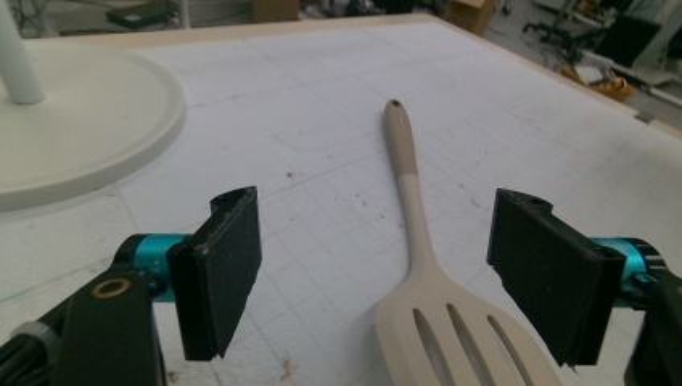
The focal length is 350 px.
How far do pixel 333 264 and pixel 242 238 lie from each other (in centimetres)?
13.1

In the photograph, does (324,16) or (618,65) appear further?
(618,65)

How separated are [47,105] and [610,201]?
1.547 ft

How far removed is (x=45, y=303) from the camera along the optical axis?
0.165 m

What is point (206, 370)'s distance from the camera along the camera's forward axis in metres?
0.157

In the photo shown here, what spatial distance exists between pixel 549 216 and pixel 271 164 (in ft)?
0.702

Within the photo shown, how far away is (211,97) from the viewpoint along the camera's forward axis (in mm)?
323

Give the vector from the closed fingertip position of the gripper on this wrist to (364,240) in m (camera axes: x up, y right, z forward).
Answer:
(-0.024, 0.006, 0.116)

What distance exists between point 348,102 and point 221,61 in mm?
147

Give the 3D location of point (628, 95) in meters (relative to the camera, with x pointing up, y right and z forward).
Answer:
(0.698, 2.056, 2.482)

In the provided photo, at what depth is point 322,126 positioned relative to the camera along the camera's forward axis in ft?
1.052

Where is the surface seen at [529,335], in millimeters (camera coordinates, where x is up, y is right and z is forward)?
(-75, 99, 183)

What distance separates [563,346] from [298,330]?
0.131 metres

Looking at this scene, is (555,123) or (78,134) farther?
(555,123)

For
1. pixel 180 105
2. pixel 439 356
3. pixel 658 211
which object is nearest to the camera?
pixel 439 356

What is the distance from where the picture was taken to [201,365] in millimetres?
158

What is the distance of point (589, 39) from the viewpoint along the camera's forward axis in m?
3.246

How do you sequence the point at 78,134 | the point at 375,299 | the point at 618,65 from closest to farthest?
the point at 375,299, the point at 78,134, the point at 618,65

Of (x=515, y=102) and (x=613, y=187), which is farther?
(x=515, y=102)

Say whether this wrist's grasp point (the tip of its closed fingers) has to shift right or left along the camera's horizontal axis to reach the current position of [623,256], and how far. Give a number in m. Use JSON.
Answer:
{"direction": "right", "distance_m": 0.044}

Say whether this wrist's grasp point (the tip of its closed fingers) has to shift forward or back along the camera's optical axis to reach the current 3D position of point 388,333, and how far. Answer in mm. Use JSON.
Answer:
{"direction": "forward", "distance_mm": 41}

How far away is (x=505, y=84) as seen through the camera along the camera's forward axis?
19.11 inches

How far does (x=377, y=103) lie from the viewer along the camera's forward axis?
14.60 inches

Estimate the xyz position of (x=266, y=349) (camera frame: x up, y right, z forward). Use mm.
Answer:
(-76, -36, 168)

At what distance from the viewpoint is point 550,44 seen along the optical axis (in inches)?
129.55

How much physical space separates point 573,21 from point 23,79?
502.8 centimetres

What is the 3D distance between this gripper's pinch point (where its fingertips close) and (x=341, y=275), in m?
0.102
